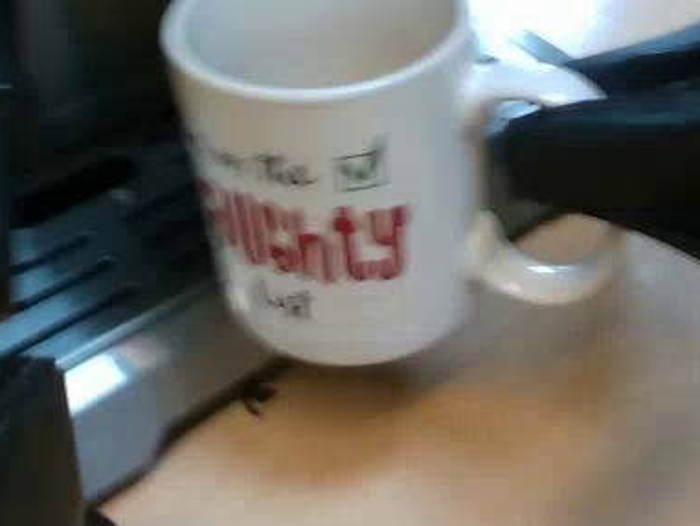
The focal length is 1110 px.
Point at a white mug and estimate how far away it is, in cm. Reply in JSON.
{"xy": [335, 96], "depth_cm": 25.4}
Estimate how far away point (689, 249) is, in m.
0.260
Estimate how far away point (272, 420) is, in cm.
40.4
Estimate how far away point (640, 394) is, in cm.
41.7
